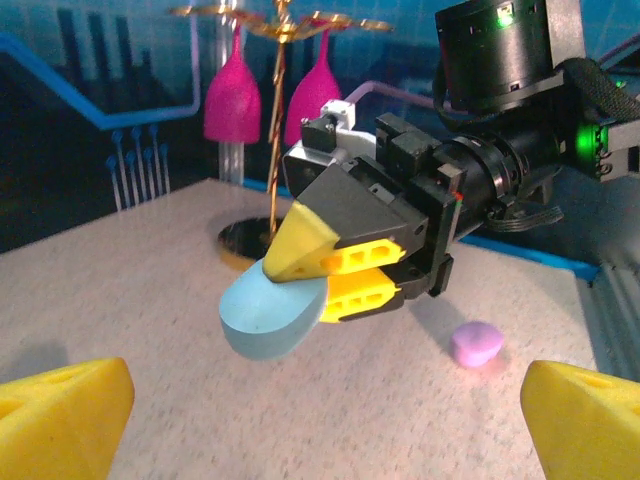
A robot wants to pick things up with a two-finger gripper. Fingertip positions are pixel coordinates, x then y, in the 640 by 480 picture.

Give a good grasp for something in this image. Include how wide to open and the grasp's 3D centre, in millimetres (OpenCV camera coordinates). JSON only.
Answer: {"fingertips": [[451, 330], [492, 374]], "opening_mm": 66, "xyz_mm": [156, 116, 401]}

